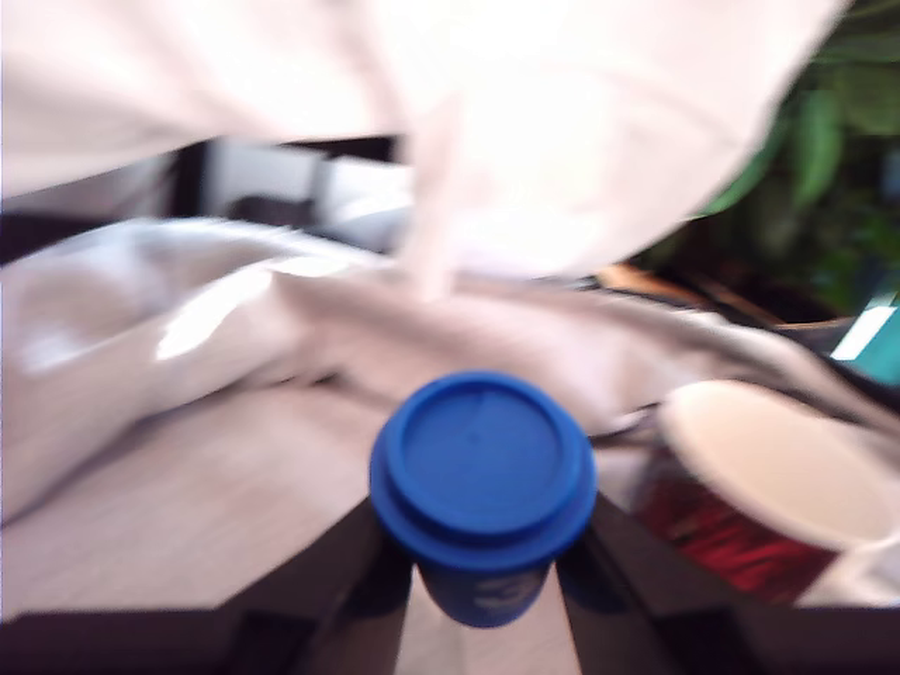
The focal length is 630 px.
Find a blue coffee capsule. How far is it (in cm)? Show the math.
Pixel: (484, 463)
Endpoints: (400, 406), (553, 559)
Size in pixels = sqrt((553 - 400)**2 + (559 - 406)**2) = 216 px
Actual size ~ 3.2 cm
Distance from the camera = focal length * actual size / size in pixels = 630 * 3.2 / 216 = 9.3 cm
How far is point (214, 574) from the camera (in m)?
0.20
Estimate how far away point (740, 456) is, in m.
0.22
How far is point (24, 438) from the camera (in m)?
0.20
